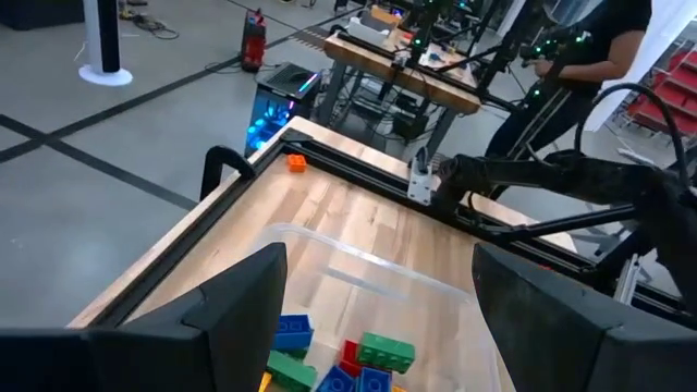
Set the gripper width for the green block at <386, 353>: how wide is it in metres? -> about 0.035 metres
How long is the green block at <386, 353> in metres? -> about 0.063 metres
Which one's nearer, the green block at <386, 353> or the square orange block at <296, 159>? -> the green block
